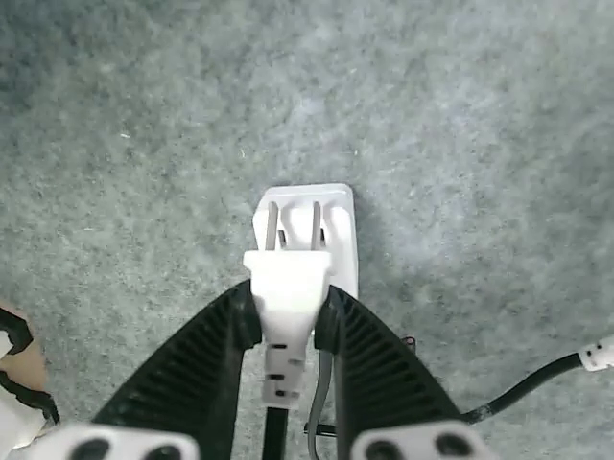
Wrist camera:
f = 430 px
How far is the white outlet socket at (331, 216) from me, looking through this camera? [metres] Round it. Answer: 0.13
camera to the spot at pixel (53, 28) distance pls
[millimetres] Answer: 131
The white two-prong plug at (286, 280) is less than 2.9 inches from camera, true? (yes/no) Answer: no
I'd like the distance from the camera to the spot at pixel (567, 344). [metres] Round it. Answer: 0.16
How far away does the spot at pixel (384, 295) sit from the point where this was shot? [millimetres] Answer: 164
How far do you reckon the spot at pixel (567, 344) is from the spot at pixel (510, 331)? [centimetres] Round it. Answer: 2
